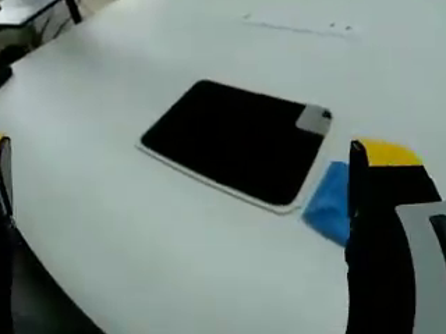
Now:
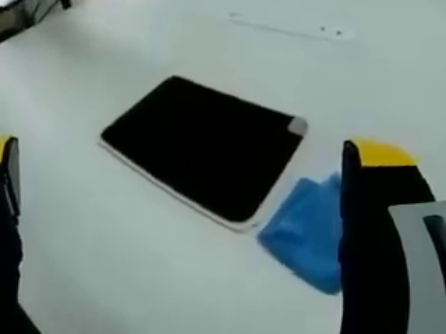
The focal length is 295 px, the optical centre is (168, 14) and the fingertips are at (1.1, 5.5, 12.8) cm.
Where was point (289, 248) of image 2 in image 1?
[331, 223]
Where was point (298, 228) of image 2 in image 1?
[337, 204]
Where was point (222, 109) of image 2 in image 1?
[254, 107]
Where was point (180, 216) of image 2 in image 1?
[224, 205]
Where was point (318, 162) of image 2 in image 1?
[344, 147]
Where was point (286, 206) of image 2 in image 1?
[323, 186]
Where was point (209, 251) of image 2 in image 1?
[259, 234]
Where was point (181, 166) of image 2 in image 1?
[222, 162]
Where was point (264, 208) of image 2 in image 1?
[303, 190]
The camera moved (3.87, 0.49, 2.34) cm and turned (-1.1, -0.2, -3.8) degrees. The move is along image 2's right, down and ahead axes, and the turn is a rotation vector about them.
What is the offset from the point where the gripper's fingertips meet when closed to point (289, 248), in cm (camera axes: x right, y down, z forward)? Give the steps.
In image 1: (331, 223)
Lens distortion: too large to triangulate
Estimated depth ~ 17.6 cm
Right of the camera ~ 10.3 cm
Down from the camera ~ 20.1 cm
Offset = (right, down, depth) - fingertips = (10.3, 20.1, 17.6) - (1.1, 5.5, 12.8) = (9.2, 14.6, 4.8) cm
Between the fingers? no
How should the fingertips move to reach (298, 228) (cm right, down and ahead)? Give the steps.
In image 1: (337, 204)
Lens distortion: too large to triangulate
Estimated depth ~ 18.9 cm
Right of the camera ~ 11.5 cm
Down from the camera ~ 19.0 cm
Offset = (right, down, depth) - fingertips = (11.5, 19.0, 18.9) - (1.1, 5.5, 12.8) = (10.4, 13.5, 6.1) cm
Between the fingers? no
